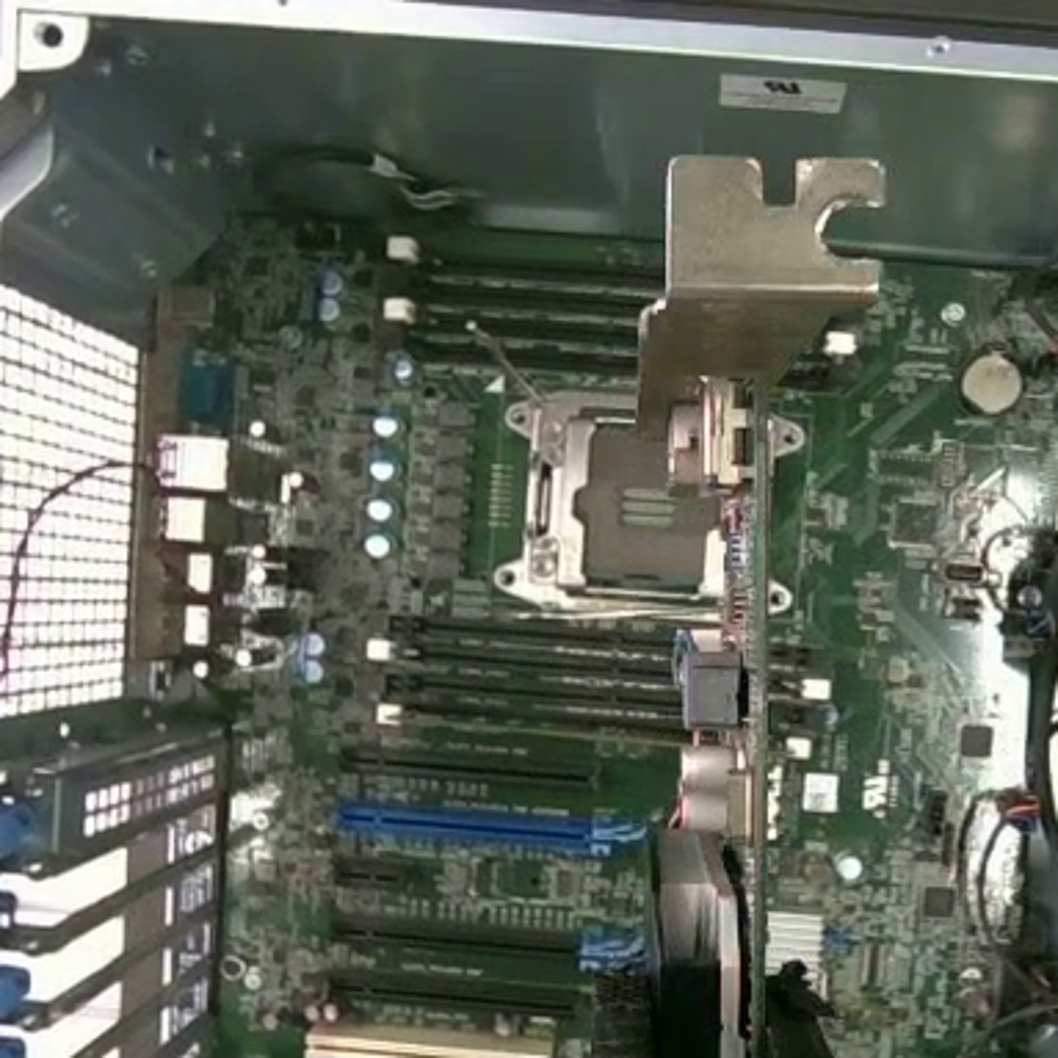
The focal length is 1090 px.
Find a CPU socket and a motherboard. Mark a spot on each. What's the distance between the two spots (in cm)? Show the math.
CPU socket: at (617, 545), depth ≈ 37.6 cm
Motherboard: at (465, 650), depth ≈ 38.0 cm
Offset across the image ≈ 6.4 cm
Depth offset = 38.0 - 37.6 = 0.4 cm
Distance = sqrt(offset across the image^2 + depth offset^2) = sqrt(6.4^2 + 0.4^2) = 6.4 cm
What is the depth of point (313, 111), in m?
0.285
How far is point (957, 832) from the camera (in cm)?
38.3
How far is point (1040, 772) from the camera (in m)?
0.373
